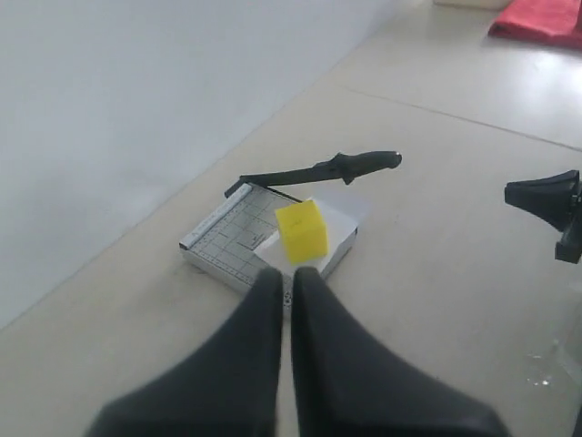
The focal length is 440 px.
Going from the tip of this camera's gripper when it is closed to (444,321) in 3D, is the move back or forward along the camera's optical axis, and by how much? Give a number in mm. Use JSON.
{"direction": "forward", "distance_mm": 482}

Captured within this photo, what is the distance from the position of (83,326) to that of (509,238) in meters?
0.668

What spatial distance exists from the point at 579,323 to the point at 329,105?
643 mm

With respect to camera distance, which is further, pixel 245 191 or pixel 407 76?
pixel 407 76

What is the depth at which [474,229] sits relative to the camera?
711 millimetres

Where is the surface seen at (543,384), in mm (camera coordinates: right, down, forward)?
(311, 223, 532)

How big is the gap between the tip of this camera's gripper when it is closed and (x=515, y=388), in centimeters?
53.5

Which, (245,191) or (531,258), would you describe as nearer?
(531,258)

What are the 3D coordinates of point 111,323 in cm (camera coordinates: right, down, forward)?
(-26.0, 18.7, 66.2)

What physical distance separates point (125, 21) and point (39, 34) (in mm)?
126

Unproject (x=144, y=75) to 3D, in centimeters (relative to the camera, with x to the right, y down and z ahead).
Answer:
(-22.4, -19.7, 70.3)

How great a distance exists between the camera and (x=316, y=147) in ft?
2.980

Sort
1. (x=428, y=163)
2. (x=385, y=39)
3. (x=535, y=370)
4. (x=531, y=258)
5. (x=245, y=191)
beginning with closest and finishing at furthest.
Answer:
(x=535, y=370) → (x=531, y=258) → (x=245, y=191) → (x=428, y=163) → (x=385, y=39)

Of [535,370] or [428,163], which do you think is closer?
[535,370]

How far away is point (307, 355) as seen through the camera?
0.073 metres

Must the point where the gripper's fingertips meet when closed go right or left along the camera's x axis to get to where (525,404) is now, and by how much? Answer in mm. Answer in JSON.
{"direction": "right", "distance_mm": 283}

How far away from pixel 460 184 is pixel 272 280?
2.468 ft

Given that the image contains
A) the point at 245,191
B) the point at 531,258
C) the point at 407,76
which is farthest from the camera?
the point at 407,76

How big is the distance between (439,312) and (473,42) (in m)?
0.839

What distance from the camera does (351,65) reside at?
1146mm

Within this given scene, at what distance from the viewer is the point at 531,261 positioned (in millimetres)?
657

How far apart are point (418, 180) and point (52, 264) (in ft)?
2.099

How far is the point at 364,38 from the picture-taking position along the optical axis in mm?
1215

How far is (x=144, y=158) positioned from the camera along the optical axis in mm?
768

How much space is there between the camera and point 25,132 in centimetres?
59.5

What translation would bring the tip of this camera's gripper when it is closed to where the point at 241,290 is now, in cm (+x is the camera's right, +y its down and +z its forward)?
(-6.5, 11.0, 53.7)

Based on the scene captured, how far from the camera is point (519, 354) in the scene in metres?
0.562
